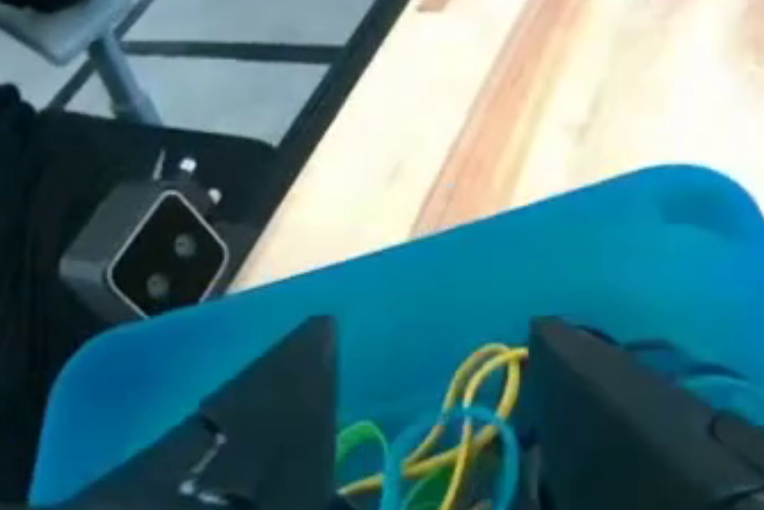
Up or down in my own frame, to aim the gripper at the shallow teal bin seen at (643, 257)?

It's down in the gripper's frame.

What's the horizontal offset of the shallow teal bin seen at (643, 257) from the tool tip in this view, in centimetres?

Something like 6.1 centimetres to the right.

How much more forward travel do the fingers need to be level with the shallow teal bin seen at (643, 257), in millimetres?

88 millimetres.

